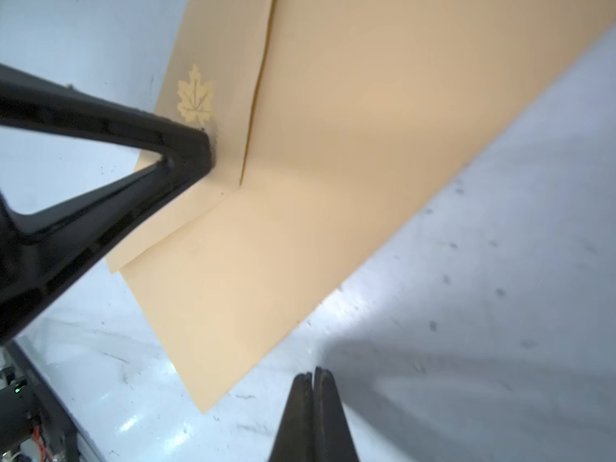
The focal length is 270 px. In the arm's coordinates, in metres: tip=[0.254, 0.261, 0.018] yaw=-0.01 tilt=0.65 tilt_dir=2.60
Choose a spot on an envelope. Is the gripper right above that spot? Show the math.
Envelope: pixel (356, 135)
Where the gripper would land: (325, 379)
Error right in the image ≈ 0.011 m
Error up in the image ≈ 0.078 m
Image right, in the arm's axes = (cos(yaw), sin(yaw)) = (cos(-0.01), sin(-0.01)) = (1.000, -0.010)
Image up, in the arm's axes = (-sin(yaw), cos(yaw)) = (0.010, 1.000)
Move = error right × image right + error up × image up = 0.011 × (1.000, -0.010) + 0.078 × (0.010, 1.000) = (0.012, 0.078) m
Target = tip + move = (0.254, 0.261) + (0.012, 0.078) = (0.266, 0.339) m
Distance to move = √(0.012² + 0.078²) = 0.079 m
Lined up (within 0.02 m)? 0.079 ≥ 0.02, so no
